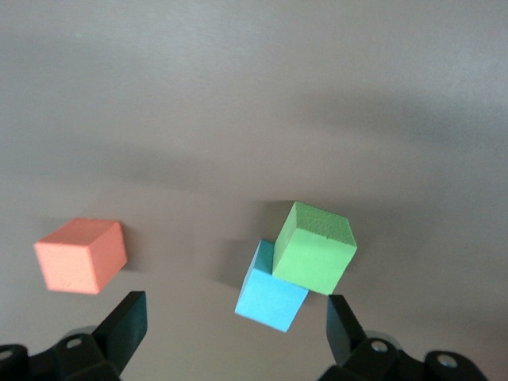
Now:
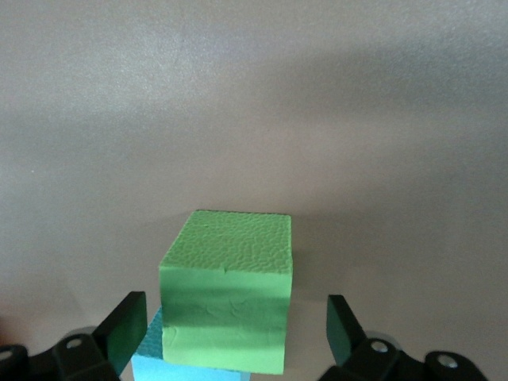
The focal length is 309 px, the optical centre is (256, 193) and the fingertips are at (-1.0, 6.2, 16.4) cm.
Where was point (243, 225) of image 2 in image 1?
[325, 217]
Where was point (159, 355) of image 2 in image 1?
[270, 272]
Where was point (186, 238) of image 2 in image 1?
[302, 216]
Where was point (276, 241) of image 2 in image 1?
[345, 230]
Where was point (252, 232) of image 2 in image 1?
[331, 222]
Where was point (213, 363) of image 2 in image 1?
[298, 280]
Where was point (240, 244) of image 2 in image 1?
[328, 226]
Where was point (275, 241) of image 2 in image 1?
[344, 230]
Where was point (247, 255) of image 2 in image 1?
[334, 233]
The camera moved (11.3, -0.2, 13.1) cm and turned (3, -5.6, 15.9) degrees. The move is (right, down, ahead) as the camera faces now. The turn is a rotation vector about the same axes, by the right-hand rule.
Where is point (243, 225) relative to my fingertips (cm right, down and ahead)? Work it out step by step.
Match in image 1: (325, 217)
Lens distortion: small
With the camera's turn undone = (325, 217) rotated by (-3, 5.6, -15.9) degrees = (364, 209)
Disparity in x = 364 - 243 = 121 px
Pixels from centre = 364 - 256 = 108 px
Depth = (focal length · move right - pixels from centre · move ahead) / disparity = (309 · 11.3 - 108 · 13.1) / 121 = (3491.7 - 1414.8) / 121 = 2076.9 / 121 = 17.2 cm
Right of the camera = (x - centre x) · depth / focal length = (243 - 256) · 17.2 / 309 = -0.7 cm
Down from the camera = (y - centre y) · depth / focal length = (225 - 193) · 17.2 / 309 = 1.8 cm
Offset = (right, down, depth) - fingertips = (-0.7, 1.8, 17.2) - (-1.0, 6.2, 16.4) = (0.3, -4.4, 0.8) cm
Is that point where the fingertips would close? no
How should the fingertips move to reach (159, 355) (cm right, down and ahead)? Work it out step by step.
Match in image 1: (270, 272)
Lens distortion: small
With the camera's turn undone = (270, 272) rotated by (-3, 5.6, -15.9) degrees = (325, 279)
Disparity in x = 325 - 159 = 166 px
Pixels from centre = 325 - 256 = 69 px
Depth = (focal length · move right - pixels from centre · move ahead) / disparity = (309 · 11.3 - 69 · 13.1) / 166 = (3491.7 - 903.9) / 166 = 2587.8 / 166 = 15.6 cm
Right of the camera = (x - centre x) · depth / focal length = (159 - 256) · 15.6 / 309 = -4.9 cm
Down from the camera = (y - centre y) · depth / focal length = (355 - 193) · 15.6 / 309 = 8.2 cm
Offset = (right, down, depth) - fingertips = (-4.9, 8.2, 15.6) - (-1.0, 6.2, 16.4) = (-3.9, 2.0, -0.8) cm
Is that point where the fingertips would close? no
